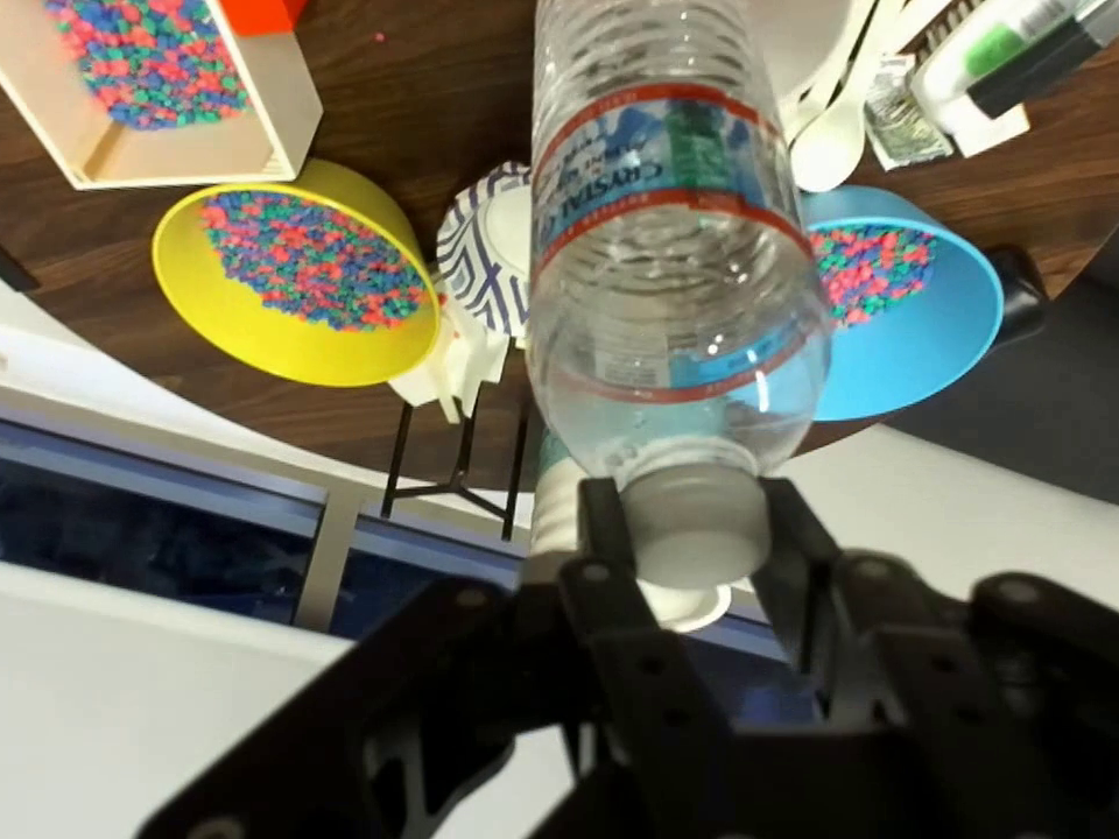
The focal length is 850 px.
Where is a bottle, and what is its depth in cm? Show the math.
Location: (677, 312)
Endpoints: (533, 294), (820, 294)
Size in the image = 820 - 533 = 287 px
Actual size: about 5.7 cm
Distance from the camera = focal length * actual size / size in the image = 850 * 5.7 / 287 = 16.9 cm
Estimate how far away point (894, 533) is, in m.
1.588
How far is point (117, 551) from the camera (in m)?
1.178
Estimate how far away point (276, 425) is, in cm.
77.5
